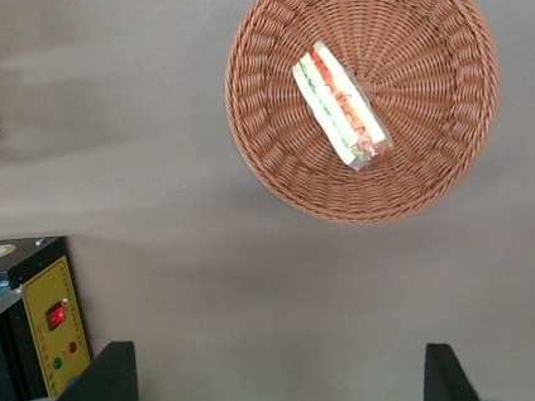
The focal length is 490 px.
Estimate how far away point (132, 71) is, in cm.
58.4
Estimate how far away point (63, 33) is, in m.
0.57
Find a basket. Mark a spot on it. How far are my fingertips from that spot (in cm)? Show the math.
Where the fingertips would meet: pixel (284, 351), depth ≈ 16.3 cm
Basket: pixel (395, 19), depth ≈ 54.5 cm
Ahead = object depth - fingertip depth = 54.5 - 16.3 = 38.2 cm
Right of the fingertips ≈ 9.5 cm
Down from the fingertips ≈ -24.6 cm
Straight-line distance = √(ahead² + right² + down²) = √(38.2² + 9.5² + (-24.6)²) = 46.4 cm
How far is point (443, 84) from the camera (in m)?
0.56
